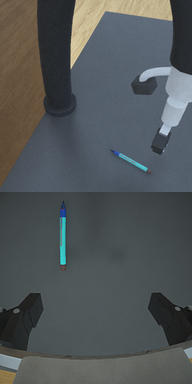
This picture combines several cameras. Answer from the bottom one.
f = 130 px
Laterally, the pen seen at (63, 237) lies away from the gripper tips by 0.042 meters left.
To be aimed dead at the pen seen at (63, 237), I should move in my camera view up.
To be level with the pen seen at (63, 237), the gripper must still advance 0.090 meters.
